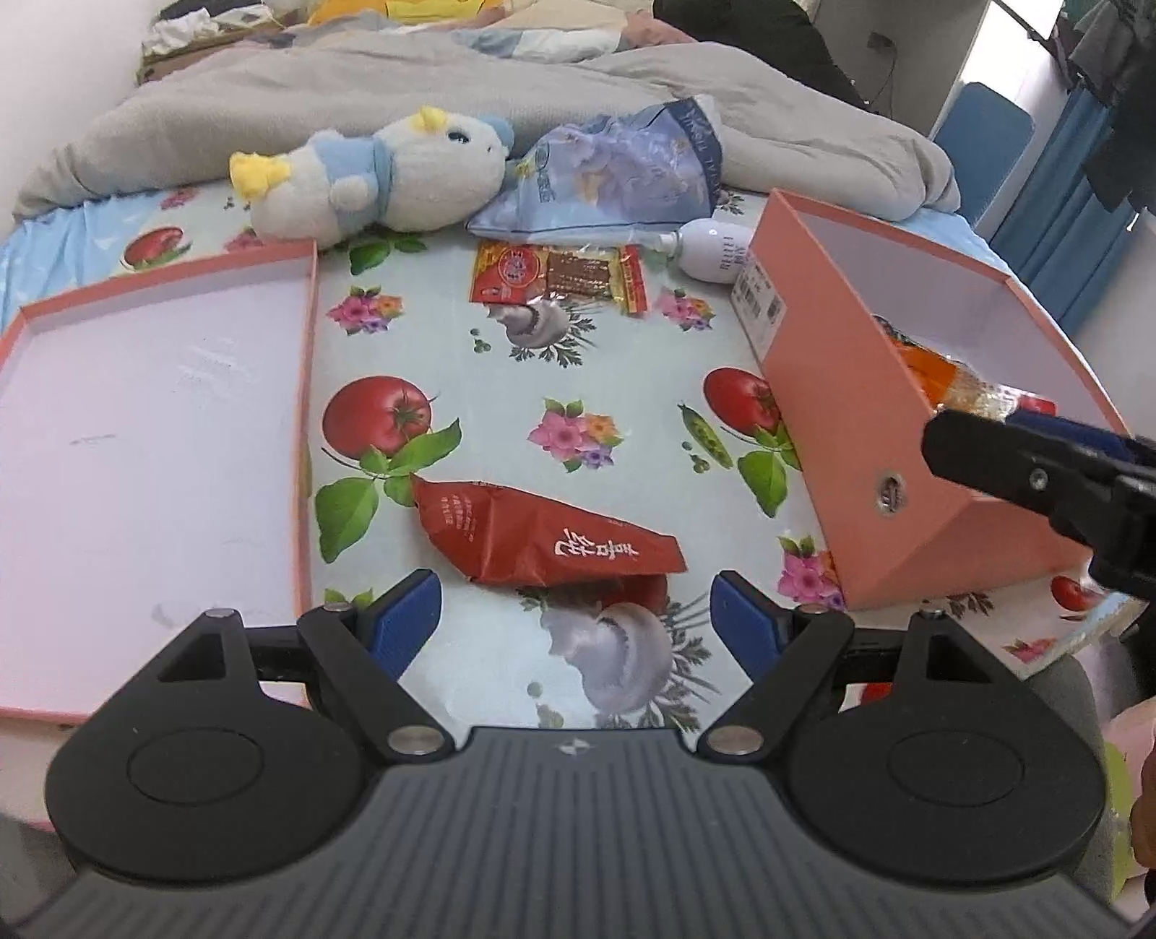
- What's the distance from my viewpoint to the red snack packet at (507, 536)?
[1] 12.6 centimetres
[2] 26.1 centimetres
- [2]
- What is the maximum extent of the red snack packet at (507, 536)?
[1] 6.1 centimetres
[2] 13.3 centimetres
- [2]
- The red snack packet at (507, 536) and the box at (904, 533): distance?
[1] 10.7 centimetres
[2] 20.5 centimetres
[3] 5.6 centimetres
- [2]
